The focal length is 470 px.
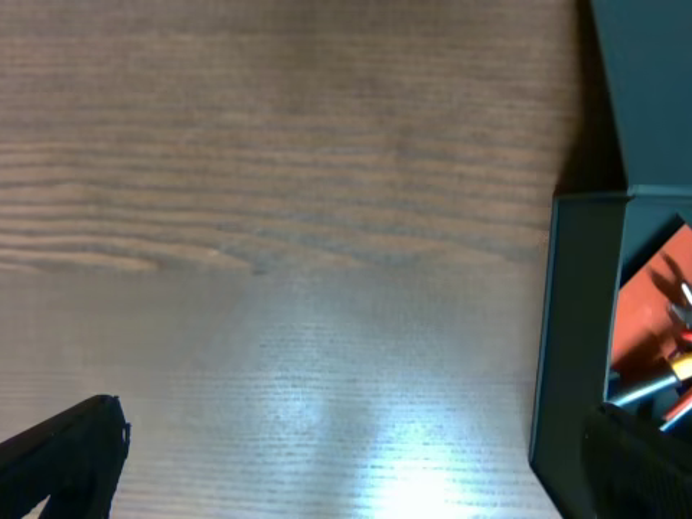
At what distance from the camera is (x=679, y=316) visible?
264 mm

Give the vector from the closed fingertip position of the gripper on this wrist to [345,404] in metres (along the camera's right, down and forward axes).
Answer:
(-0.001, 0.061, 0.211)

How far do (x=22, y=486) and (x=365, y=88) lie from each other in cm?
26.2

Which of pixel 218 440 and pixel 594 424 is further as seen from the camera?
pixel 218 440

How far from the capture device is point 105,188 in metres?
0.293

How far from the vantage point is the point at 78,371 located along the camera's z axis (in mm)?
307

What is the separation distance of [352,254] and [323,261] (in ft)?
0.061

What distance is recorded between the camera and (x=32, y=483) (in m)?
0.071

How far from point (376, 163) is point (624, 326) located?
0.182 metres

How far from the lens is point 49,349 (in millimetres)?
306

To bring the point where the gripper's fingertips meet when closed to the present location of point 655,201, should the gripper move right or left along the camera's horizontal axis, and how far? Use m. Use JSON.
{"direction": "right", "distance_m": 0.145}

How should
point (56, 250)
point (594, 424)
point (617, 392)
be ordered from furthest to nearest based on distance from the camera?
point (56, 250)
point (617, 392)
point (594, 424)

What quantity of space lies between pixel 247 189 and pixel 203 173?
2.8 cm

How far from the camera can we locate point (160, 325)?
0.303 metres

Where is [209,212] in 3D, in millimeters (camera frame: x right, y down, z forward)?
(-85, -29, 294)

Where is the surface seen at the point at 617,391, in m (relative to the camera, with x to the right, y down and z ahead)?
(0.163, 0.079, 0.276)

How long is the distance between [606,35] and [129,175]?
0.281 meters

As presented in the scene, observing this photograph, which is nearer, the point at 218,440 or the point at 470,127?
the point at 470,127

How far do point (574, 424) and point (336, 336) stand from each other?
0.145 metres

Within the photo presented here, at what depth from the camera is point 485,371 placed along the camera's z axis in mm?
302

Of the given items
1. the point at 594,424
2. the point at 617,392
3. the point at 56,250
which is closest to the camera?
the point at 594,424

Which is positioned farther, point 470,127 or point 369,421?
point 369,421

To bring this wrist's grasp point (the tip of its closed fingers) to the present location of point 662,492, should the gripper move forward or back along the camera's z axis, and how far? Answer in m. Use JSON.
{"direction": "back", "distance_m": 0.024}

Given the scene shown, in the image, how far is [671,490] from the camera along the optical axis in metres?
0.069

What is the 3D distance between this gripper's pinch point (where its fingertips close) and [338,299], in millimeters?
204

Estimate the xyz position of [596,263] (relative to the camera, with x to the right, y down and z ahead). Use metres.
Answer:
(0.127, 0.002, 0.235)

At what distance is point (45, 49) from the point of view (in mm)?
285
